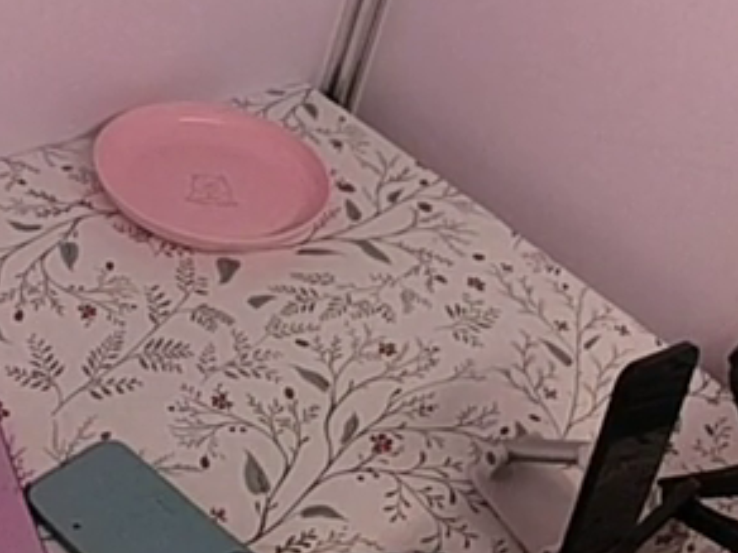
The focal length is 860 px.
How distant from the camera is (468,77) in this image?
32.70 inches

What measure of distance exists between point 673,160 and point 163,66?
45.8 centimetres

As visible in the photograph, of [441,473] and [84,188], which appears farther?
[84,188]

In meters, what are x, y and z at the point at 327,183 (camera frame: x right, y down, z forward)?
(-0.035, -0.077, 0.712)

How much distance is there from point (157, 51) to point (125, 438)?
14.67 inches

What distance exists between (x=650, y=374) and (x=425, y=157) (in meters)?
0.509

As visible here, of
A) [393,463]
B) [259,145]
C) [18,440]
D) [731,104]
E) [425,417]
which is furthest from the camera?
[259,145]

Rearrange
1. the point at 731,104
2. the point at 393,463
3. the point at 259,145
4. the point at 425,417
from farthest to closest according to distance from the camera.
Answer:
the point at 259,145
the point at 731,104
the point at 425,417
the point at 393,463

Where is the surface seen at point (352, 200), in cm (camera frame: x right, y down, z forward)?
(-1.4, -6.7, 75.6)

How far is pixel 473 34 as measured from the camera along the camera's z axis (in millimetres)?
812

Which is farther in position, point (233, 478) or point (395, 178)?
point (395, 178)

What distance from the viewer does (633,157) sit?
741 mm

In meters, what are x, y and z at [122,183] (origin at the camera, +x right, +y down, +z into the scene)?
(-0.196, -0.073, 0.663)

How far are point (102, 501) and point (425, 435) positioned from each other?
0.219m

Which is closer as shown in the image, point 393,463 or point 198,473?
point 198,473

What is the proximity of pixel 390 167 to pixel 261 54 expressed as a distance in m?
0.171

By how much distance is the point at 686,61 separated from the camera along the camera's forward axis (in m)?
0.680

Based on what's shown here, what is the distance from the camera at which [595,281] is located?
0.808 meters

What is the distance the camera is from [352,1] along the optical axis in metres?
0.867

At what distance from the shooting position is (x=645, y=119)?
2.367ft

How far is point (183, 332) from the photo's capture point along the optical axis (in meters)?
0.576

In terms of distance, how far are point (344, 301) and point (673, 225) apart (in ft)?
1.013

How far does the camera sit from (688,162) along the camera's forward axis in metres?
0.708
